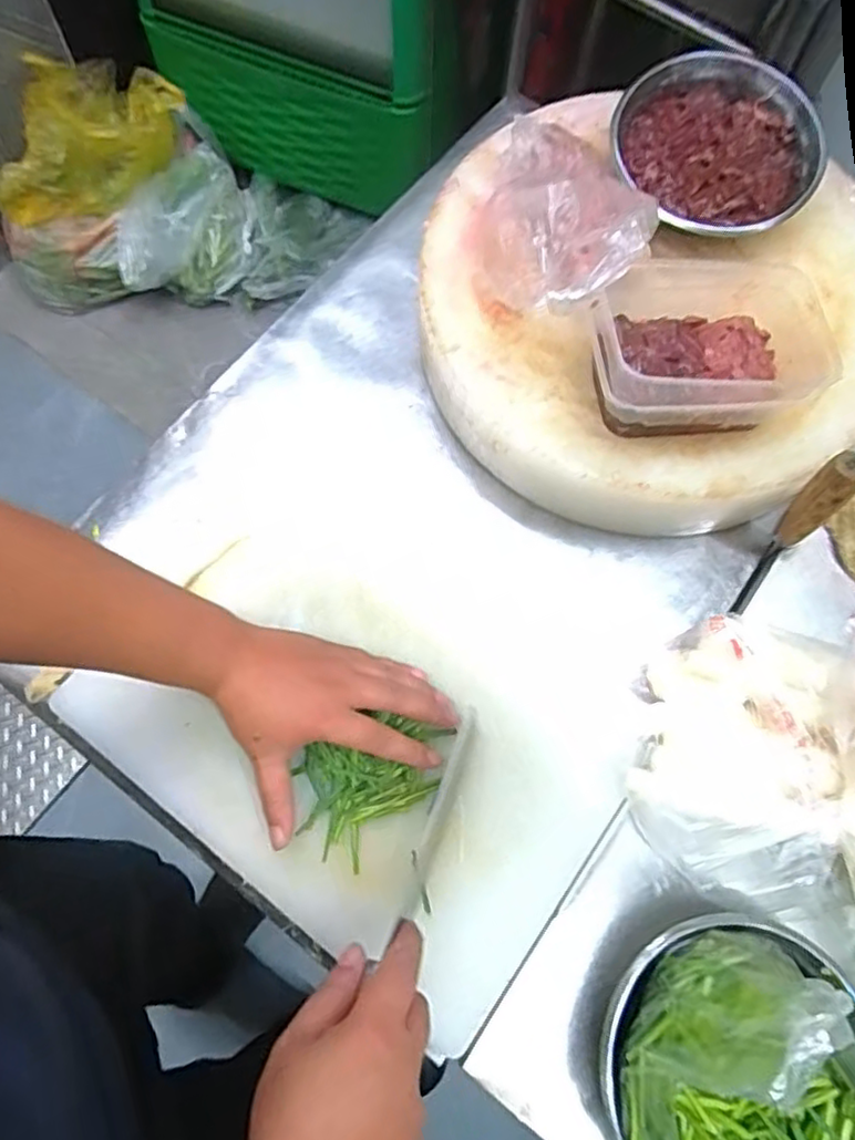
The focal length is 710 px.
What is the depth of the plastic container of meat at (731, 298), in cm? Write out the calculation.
Edge pixels: (592, 350), (838, 350)
Physical span ~ 18.9 cm
Apparent span = 838 - 592 = 246 px
Depth = focal length * physical span / apparent span = 710 * 18.9 / 246 = 54.5 cm
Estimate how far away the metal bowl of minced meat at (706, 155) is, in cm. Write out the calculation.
Edge pixels: (611, 144), (826, 144)
Physical span ~ 18.6 cm
Apparent span = 826 - 611 = 215 px
Depth = focal length * physical span / apparent span = 710 * 18.6 / 215 = 61.4 cm
